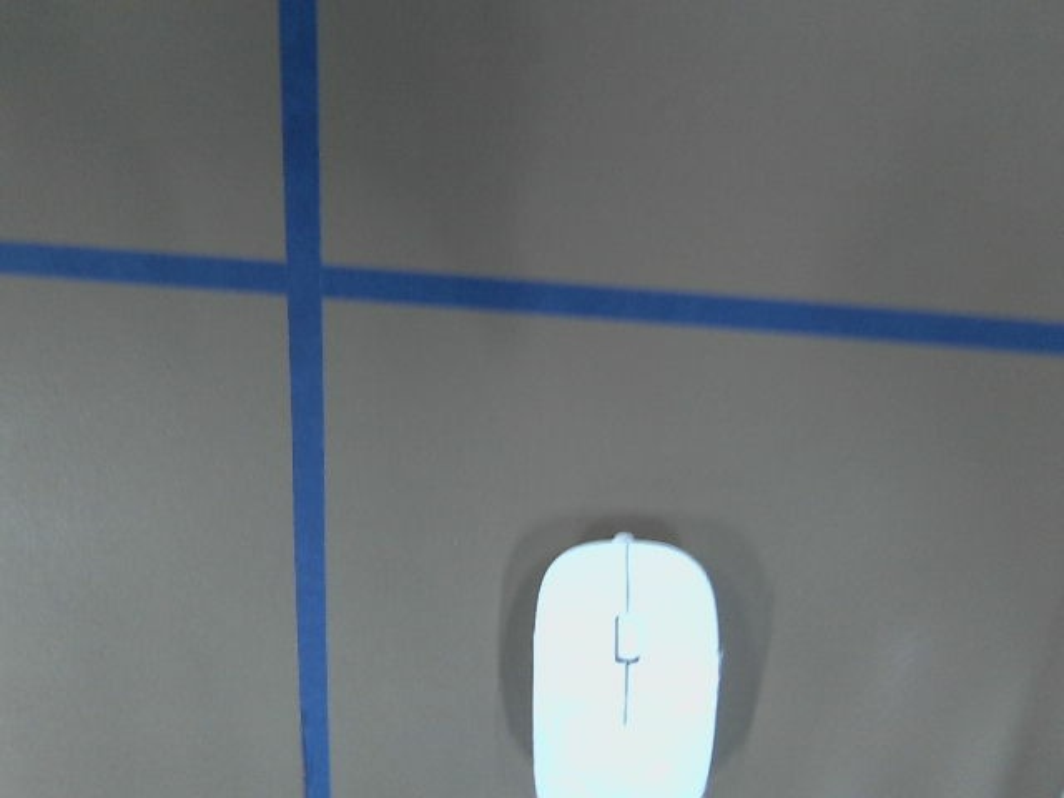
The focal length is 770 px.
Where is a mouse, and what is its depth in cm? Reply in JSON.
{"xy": [625, 639], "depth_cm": 22.8}
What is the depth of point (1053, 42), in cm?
19.0
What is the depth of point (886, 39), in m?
0.19
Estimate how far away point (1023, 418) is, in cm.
22.4
